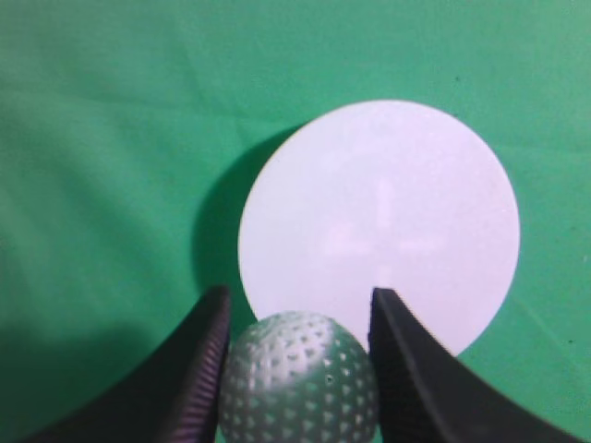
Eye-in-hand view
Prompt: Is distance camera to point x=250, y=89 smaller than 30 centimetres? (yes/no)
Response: yes

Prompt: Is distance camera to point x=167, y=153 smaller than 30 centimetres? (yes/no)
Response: yes

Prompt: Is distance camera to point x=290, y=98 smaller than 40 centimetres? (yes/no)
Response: yes

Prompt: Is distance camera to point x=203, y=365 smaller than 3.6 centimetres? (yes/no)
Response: no

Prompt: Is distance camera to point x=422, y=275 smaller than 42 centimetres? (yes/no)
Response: yes

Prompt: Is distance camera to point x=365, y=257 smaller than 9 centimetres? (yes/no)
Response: no

